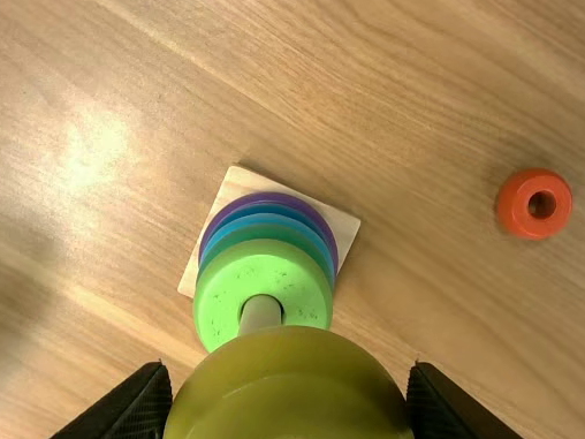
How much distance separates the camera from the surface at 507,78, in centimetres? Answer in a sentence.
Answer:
The surface at 507,78 appears at a camera distance of 27 centimetres.
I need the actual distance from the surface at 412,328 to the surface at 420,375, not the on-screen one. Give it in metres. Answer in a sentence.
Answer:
From the surface at 412,328 to the surface at 420,375 it is 0.22 metres.
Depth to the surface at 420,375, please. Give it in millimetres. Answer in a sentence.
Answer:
The depth of the surface at 420,375 is 87 millimetres.
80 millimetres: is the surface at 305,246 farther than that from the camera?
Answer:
yep
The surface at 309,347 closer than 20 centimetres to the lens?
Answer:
yep
